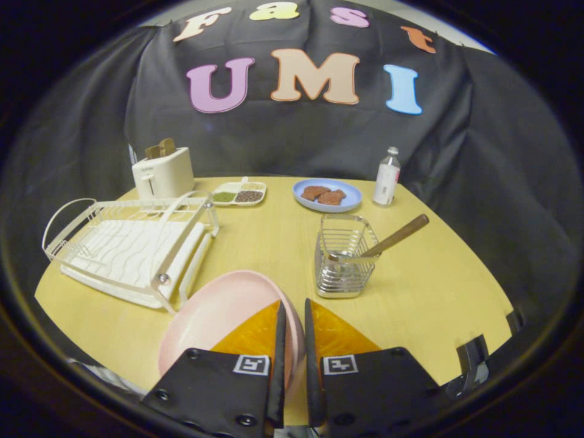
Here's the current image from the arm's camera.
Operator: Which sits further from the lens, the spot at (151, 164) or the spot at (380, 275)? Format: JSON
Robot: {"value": "spot at (151, 164)"}
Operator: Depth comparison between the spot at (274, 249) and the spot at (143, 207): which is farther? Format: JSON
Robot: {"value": "spot at (143, 207)"}
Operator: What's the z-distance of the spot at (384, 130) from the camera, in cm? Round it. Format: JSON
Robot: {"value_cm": 68}
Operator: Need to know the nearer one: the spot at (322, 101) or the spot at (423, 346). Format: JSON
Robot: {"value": "spot at (423, 346)"}
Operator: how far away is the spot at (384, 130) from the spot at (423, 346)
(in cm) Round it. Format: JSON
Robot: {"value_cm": 83}
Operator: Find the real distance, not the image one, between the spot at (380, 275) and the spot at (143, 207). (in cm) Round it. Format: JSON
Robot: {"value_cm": 61}
